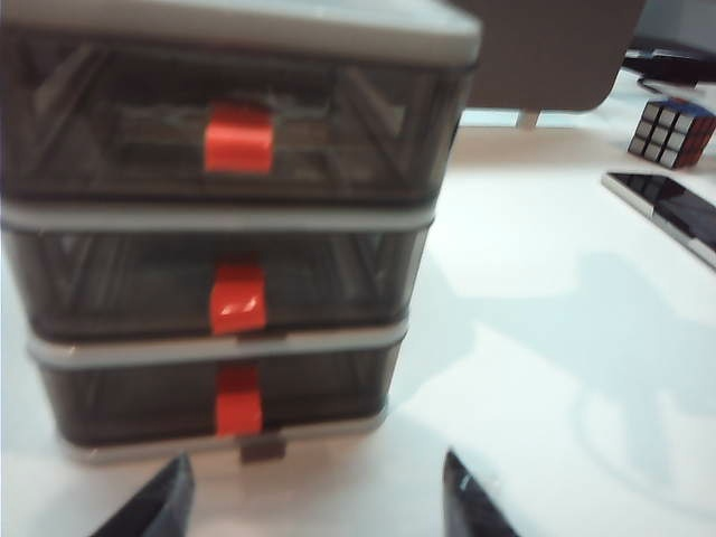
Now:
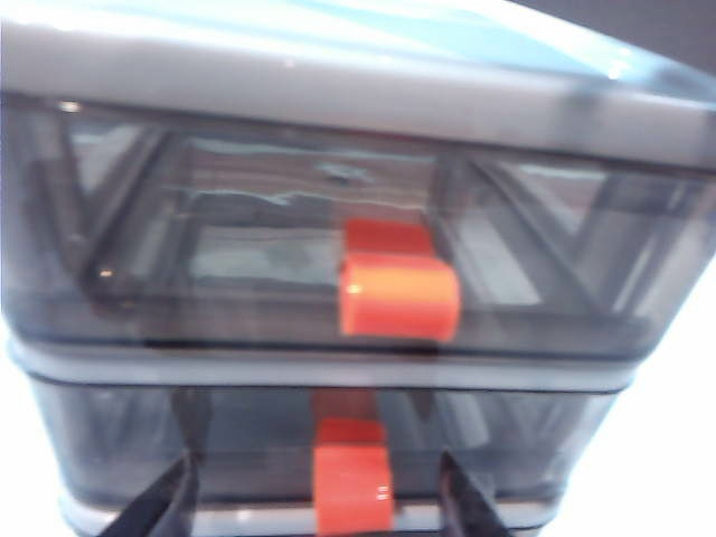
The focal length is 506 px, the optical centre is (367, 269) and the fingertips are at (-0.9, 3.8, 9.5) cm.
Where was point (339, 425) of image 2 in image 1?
[229, 270]
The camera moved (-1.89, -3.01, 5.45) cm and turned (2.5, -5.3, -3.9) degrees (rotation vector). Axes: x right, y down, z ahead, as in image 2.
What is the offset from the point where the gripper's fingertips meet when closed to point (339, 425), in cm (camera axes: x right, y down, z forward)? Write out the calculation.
In image 1: (229, 270)
Lens distortion: small
Corrected for the turn = (229, 270) rotated by (-2.5, 5.3, 3.9) degrees = (278, 284)
Parallax in y = 284 - 425 = -141 px
Pixels from centre = 284 - 269 = 15 px
Depth = (focal length * move down - pixels from centre * move ahead) / parallax = (506 * (-3.01) - 15 * 5.45) / (-141) = (-1523.06 - 81.75) / (-141) = -1604.81 / (-141) = 11.4 cm
Right of the camera = (x - centre x) * depth / focal length = (339 - 367) * 11.4 / 506 = -0.6 cm
Down from the camera = (y - centre y) * depth / focal length = (425 - 269) * 11.4 / 506 = 3.5 cm
From the fingertips = (right, down, depth) - fingertips = (-0.6, 3.5, 11.4) - (-0.9, 3.8, 9.5) = (0.3, -0.3, 1.9) cm
Between the fingers? no
